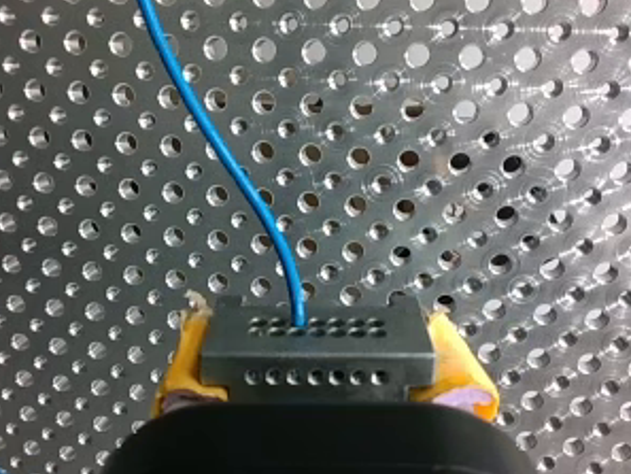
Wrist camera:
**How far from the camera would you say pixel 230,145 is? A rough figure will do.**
11 in

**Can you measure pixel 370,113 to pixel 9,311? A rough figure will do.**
8 in

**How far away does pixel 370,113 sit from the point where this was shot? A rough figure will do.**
10 in

